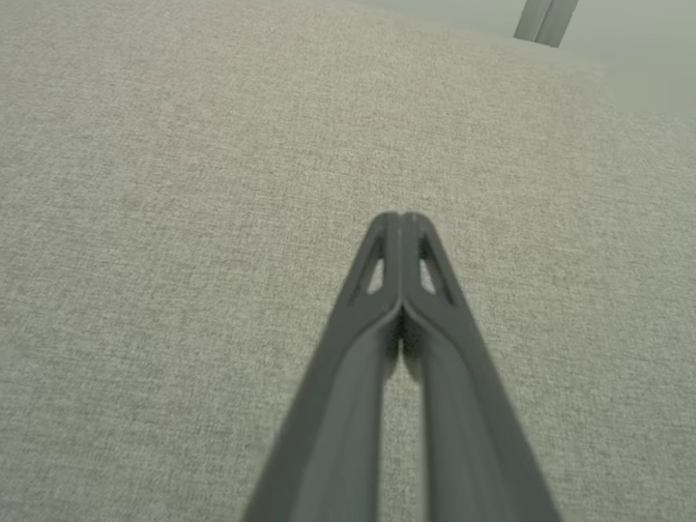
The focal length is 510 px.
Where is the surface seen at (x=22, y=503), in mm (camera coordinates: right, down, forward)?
(-93, 69, 154)

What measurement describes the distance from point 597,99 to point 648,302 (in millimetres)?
195

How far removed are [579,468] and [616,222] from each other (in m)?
0.135

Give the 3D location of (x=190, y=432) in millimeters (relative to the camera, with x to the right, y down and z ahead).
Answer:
(-50, 54, 171)

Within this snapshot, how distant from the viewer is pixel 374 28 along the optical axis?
388mm

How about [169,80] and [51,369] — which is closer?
[51,369]

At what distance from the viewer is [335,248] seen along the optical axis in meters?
0.220

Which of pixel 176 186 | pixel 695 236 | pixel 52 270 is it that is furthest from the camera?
pixel 695 236

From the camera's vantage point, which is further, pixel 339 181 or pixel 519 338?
pixel 339 181

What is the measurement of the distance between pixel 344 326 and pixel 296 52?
0.981 ft

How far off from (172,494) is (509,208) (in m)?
0.188

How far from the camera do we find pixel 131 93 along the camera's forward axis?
273 mm

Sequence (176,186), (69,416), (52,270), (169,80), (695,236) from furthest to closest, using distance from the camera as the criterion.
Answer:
1. (169,80)
2. (695,236)
3. (176,186)
4. (52,270)
5. (69,416)

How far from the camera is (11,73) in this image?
278 mm

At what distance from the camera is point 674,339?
0.214m

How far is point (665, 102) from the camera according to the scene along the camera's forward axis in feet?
1.235

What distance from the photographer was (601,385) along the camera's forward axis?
0.648 feet

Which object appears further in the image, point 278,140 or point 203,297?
point 278,140

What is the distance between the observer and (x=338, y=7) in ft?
1.351

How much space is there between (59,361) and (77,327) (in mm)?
13

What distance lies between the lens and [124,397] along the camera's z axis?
0.174m

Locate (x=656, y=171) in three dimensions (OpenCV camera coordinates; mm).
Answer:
(192, -55, 294)

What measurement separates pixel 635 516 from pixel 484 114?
8.90 inches
